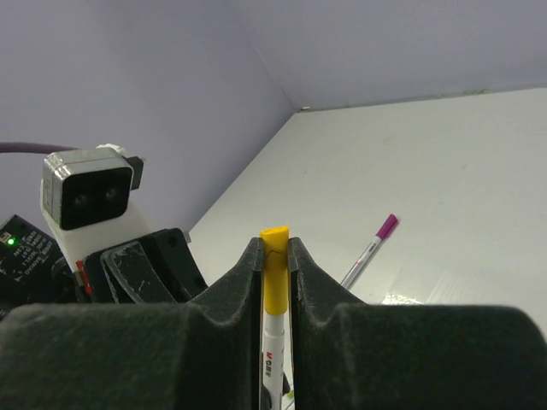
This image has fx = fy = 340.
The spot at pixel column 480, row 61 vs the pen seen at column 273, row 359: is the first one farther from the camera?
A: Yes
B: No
A
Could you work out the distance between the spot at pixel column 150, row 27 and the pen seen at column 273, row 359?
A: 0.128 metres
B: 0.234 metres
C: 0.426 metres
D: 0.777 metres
D
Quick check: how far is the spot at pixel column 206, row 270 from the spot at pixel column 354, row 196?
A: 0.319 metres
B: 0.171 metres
A
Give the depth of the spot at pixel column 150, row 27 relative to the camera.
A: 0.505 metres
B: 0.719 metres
B
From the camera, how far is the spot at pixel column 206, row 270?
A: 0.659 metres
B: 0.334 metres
A
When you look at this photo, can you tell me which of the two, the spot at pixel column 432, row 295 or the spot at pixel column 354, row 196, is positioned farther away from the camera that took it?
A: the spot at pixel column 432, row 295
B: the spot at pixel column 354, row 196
B
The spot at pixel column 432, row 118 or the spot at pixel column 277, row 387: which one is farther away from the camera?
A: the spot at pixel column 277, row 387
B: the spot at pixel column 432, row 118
B
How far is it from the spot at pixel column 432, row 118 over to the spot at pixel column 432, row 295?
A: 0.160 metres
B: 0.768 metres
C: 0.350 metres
C
